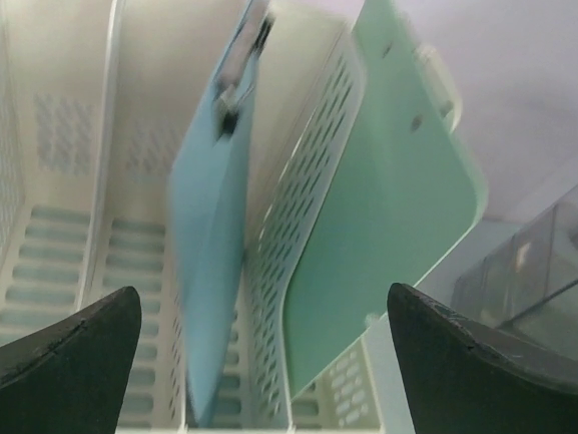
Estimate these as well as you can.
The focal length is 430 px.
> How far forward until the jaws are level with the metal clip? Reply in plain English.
Around 0.126 m to go.
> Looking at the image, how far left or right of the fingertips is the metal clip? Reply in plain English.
Maybe 0.006 m left.
